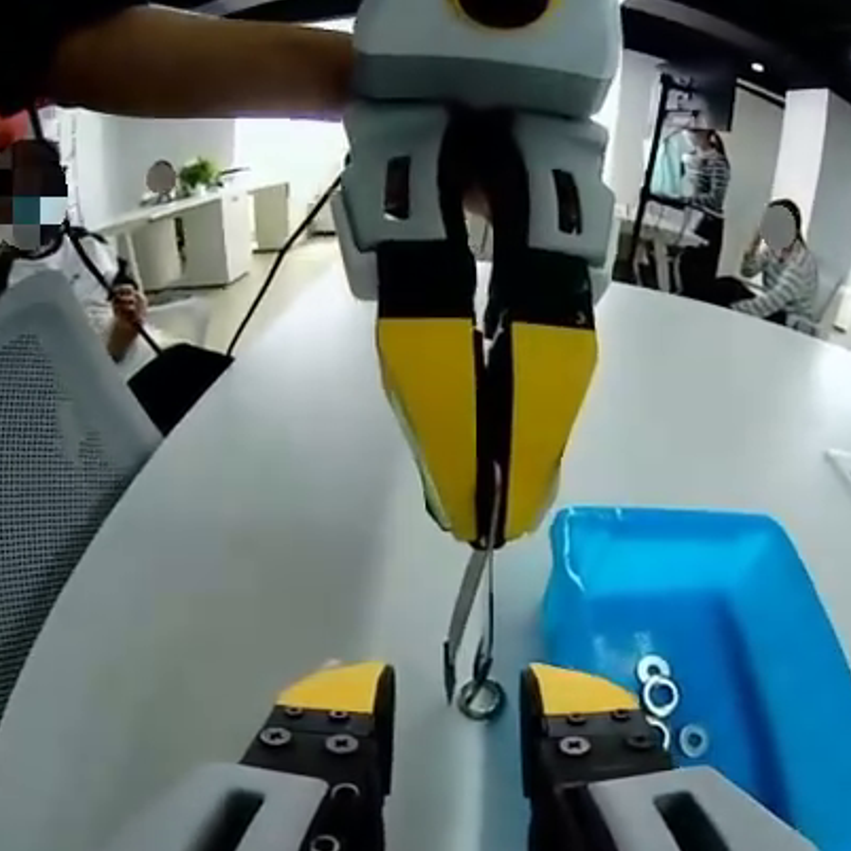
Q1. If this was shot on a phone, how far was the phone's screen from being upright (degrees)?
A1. 35

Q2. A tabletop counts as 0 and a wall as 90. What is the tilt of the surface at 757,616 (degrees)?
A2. 79

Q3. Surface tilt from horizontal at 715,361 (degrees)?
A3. 0

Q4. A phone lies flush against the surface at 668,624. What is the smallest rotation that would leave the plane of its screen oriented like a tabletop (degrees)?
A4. 2

